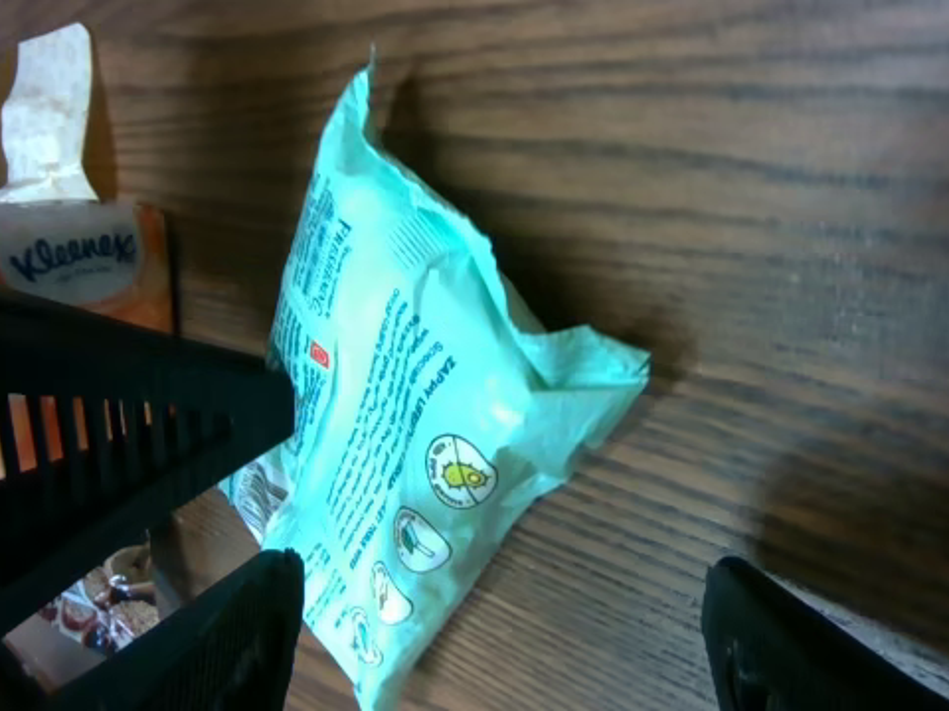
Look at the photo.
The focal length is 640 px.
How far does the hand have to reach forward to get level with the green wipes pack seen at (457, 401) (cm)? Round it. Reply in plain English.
For the fingertips to be even with the green wipes pack seen at (457, 401), the arm must advance 2 centimeters.
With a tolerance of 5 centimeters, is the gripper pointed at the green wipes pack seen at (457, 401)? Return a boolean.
True
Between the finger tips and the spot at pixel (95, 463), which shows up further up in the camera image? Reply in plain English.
In the camera image, the spot at pixel (95, 463) appears further up.
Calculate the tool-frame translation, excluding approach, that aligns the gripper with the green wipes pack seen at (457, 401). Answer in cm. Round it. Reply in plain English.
The sideways and vertical offset from the gripper's axis to the green wipes pack seen at (457, 401) is 1 centimeter left and 2 centimeters up.
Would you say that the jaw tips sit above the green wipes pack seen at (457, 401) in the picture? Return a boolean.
False.
